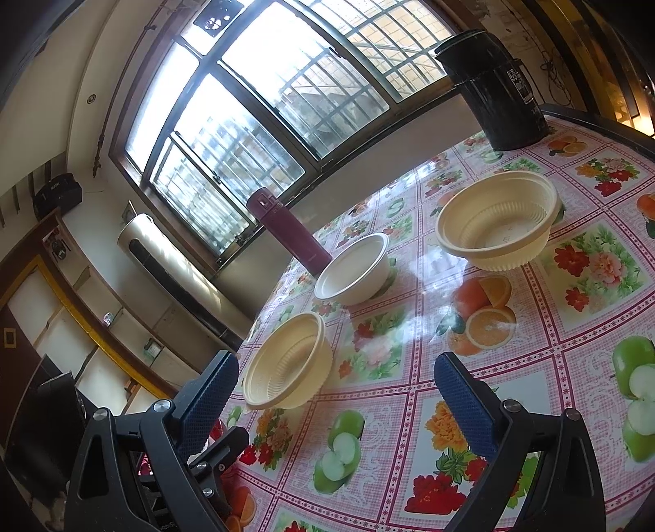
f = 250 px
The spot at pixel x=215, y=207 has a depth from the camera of 1.84m.
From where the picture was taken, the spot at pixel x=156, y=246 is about 1.63m away.
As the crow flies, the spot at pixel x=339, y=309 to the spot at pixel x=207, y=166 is 1.80m.
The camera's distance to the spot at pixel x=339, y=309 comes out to 0.38m.
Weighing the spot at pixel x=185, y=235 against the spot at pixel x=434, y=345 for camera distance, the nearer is the spot at pixel x=434, y=345.
